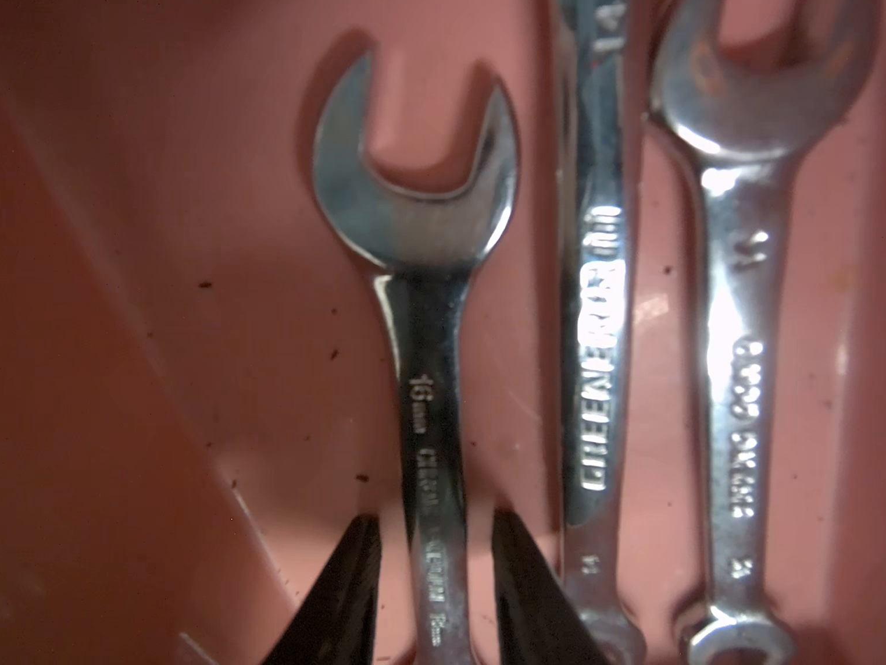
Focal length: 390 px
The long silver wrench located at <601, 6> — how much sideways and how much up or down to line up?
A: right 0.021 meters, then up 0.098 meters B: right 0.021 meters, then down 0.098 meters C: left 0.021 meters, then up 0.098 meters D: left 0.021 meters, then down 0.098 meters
A
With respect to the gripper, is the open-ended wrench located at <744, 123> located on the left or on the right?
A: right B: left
A
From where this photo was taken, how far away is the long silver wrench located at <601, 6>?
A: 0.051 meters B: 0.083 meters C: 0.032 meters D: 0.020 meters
A
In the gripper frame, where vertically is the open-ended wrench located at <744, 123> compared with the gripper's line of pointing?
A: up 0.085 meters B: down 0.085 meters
A
